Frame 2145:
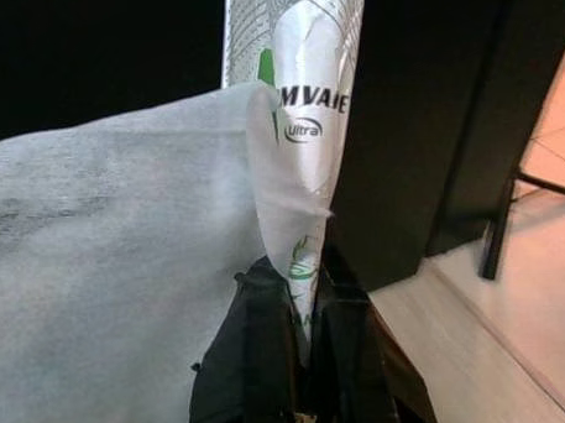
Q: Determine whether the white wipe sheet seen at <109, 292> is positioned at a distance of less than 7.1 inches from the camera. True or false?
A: true
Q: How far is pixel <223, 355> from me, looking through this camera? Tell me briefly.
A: Close to 2.9 inches.
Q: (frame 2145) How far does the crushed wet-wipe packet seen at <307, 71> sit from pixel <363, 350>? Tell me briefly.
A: 1.7 inches or so.
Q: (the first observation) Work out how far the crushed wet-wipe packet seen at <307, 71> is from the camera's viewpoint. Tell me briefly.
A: About 3.2 inches from the camera.
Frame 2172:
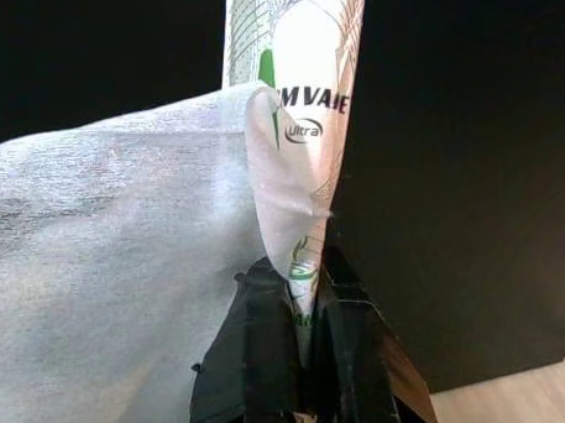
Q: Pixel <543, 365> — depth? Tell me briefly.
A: Somewhere near 32.4 inches.
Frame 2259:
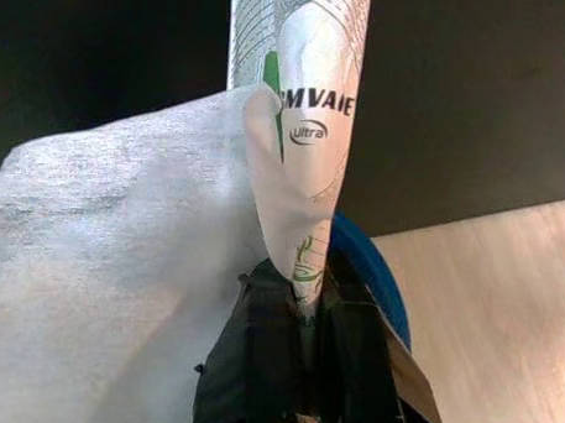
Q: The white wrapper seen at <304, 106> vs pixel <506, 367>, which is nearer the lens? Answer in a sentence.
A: The white wrapper seen at <304, 106> sits closer.
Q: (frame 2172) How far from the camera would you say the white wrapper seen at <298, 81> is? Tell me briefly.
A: 3.1 inches from the camera.
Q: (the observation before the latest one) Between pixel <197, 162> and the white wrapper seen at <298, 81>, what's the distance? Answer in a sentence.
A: The distance is about 0.9 inches.
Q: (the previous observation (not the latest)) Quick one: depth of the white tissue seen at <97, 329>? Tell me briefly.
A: Looks like 3.5 inches.
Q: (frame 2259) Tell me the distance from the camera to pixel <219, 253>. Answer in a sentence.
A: That's 3.9 inches.
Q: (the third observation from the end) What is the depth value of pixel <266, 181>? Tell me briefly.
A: Approximately 3.1 inches.
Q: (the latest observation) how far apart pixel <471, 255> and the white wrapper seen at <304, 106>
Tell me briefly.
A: Straight line: 23.5 inches.
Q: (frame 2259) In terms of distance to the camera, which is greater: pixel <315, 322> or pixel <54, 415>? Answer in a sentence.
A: The more distant is pixel <54, 415>.
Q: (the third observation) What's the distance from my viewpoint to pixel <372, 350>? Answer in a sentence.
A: Pixel <372, 350> sits about 2.8 inches away.
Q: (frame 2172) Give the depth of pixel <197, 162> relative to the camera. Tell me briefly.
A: Roughly 3.4 inches from the viewpoint.
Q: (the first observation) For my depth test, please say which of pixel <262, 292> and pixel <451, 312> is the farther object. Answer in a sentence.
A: Pixel <451, 312>, it's more distant.
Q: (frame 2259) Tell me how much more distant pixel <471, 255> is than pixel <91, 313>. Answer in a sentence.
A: Depth difference is 20.2 inches.
